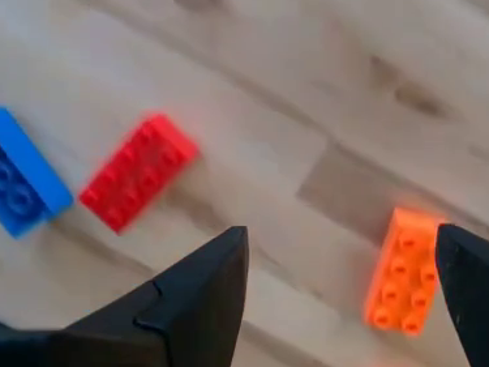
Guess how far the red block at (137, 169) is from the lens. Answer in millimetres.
I'd say 223 mm.
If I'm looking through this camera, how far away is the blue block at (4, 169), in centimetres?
Roughly 22.7 cm.
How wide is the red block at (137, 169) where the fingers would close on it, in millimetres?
The red block at (137, 169): about 31 mm.
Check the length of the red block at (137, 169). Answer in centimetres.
Around 6.5 cm, longest side.
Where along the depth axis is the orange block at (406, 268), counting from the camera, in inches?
Roughly 8.8 in from the viewpoint.
